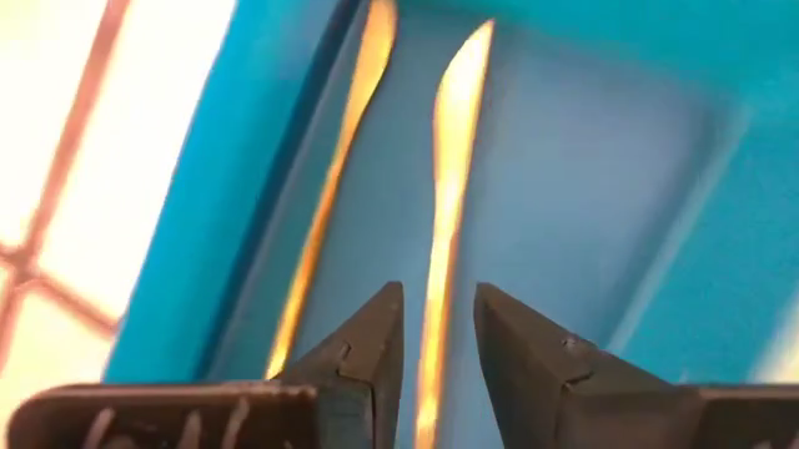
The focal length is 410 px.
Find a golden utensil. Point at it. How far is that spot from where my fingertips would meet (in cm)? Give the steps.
Where the fingertips would meet: pixel (440, 299), depth ~ 11.0 cm
Golden utensil: pixel (456, 112), depth ~ 17.7 cm
Forward = object depth - fingertip depth = 17.7 - 11.0 = 6.7 cm
Right of the fingertips ~ 1.3 cm
Down from the fingertips ~ -7.0 cm
Distance = sqrt(forward**2 + right**2 + down**2) = sqrt(6.7**2 + 1.3**2 + (-7.0)**2) = 9.8 cm
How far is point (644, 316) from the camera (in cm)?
16.7
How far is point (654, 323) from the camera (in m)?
0.165
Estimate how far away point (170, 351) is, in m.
0.184
